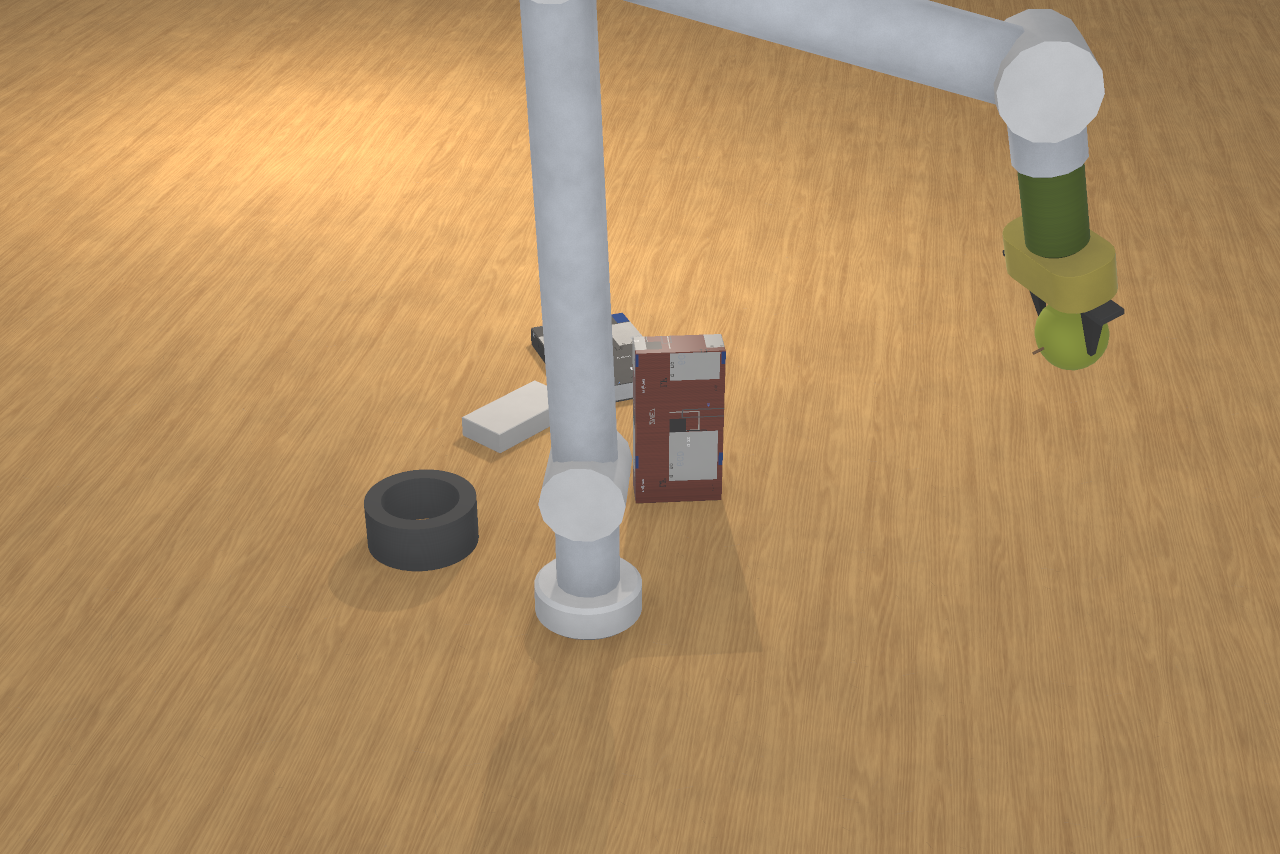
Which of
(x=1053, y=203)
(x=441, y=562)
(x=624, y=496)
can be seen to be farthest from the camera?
(x=441, y=562)

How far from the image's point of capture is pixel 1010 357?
1962 mm

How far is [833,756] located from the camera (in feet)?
4.43

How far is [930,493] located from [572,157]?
61.7 centimetres

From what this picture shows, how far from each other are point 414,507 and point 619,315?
1.528ft

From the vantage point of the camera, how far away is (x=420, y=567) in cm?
157.5

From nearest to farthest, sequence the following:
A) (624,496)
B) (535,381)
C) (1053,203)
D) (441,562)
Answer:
1. (1053,203)
2. (624,496)
3. (441,562)
4. (535,381)

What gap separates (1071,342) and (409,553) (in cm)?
64.3

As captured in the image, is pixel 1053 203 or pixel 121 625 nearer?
pixel 1053 203

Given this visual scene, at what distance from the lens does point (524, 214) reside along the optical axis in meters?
2.34

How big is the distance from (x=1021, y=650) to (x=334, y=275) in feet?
3.57

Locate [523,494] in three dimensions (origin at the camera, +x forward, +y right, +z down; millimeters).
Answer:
(1697, -120, 69)

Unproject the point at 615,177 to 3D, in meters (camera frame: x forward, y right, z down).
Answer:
(2.466, -0.037, -0.373)

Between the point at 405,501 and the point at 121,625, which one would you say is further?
the point at 405,501

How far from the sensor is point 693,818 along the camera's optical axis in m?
1.29

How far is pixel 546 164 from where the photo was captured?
128.1 centimetres

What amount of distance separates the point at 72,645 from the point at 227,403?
1.469 feet

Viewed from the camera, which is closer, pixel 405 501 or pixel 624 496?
pixel 624 496

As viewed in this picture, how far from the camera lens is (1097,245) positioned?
1.28 m

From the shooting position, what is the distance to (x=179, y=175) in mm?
2472

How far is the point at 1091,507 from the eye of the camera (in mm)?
1676

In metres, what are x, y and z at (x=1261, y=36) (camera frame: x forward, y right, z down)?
(3.092, 1.165, -0.732)

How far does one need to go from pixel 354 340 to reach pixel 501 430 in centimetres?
32.7
